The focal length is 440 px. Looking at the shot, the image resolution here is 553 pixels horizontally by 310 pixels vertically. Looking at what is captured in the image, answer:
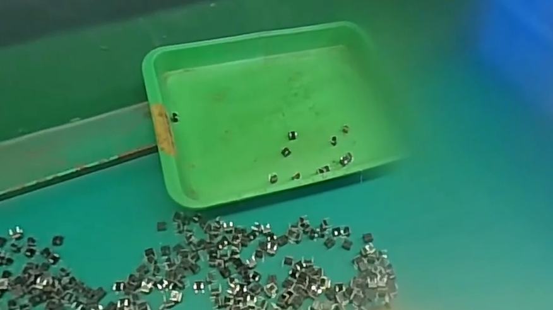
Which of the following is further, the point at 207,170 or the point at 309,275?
the point at 207,170

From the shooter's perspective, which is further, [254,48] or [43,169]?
[254,48]

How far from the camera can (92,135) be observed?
0.36 m

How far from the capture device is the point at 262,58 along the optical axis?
423 mm

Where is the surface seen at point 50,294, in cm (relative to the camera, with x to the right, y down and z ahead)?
(-14.6, 9.0, 28.6)

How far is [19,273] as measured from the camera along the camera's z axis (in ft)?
0.97

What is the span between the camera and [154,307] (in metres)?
0.28

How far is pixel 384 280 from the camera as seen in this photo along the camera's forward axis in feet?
0.98

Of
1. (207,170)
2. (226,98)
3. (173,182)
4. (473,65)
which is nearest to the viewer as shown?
(173,182)

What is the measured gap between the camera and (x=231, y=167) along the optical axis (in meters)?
0.36

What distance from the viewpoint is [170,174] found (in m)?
0.33

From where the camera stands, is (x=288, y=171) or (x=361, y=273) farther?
(x=288, y=171)

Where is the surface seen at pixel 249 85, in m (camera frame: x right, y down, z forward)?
(-0.025, -0.064, 0.404)

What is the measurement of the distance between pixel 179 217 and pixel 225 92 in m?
0.13

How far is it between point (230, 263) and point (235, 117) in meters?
0.14

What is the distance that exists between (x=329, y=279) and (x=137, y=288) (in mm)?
127

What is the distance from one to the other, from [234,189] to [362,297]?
0.12 metres

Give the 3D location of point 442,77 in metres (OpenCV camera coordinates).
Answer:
(0.190, -0.089, 0.510)

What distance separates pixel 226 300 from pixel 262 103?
0.582 feet

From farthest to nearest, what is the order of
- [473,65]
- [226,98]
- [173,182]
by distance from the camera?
[473,65], [226,98], [173,182]

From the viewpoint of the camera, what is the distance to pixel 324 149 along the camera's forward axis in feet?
1.23

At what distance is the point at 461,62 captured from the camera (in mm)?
504

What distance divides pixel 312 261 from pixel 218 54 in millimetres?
217
